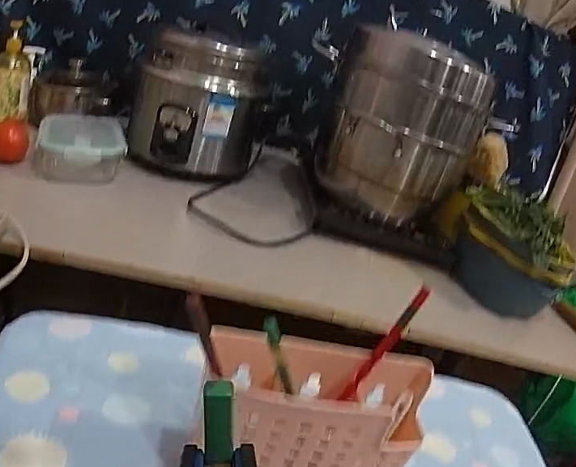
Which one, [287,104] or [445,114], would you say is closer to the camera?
[445,114]

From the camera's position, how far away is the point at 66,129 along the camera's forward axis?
78.9 centimetres

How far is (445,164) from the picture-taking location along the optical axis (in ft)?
2.66

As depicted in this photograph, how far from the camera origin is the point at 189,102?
2.646ft

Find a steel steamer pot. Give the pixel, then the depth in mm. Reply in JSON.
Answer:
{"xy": [404, 120], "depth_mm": 768}

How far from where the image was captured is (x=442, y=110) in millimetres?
755

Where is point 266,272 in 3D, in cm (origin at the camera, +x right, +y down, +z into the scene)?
(-2.9, 5.3, 67.9)

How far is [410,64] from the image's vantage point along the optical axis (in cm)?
73.9

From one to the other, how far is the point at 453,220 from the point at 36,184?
763mm

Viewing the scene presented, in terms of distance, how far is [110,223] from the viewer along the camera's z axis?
2.202ft

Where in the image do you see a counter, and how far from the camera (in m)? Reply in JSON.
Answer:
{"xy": [137, 241], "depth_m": 0.649}

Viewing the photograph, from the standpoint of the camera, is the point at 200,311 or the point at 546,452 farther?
the point at 546,452

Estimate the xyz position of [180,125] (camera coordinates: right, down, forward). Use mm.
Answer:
(-175, -187, 815)

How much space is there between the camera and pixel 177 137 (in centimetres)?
82.3

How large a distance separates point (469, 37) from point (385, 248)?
0.59 meters

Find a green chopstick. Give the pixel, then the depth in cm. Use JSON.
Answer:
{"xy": [219, 419], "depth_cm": 10.9}

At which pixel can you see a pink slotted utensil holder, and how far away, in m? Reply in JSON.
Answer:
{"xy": [327, 431], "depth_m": 0.336}

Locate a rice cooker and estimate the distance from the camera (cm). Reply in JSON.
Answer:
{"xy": [198, 108], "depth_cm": 81.1}

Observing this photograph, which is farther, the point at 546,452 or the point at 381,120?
the point at 546,452

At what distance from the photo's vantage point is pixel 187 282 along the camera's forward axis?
61.3 centimetres

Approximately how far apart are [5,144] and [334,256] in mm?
583

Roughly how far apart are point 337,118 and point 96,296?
492mm
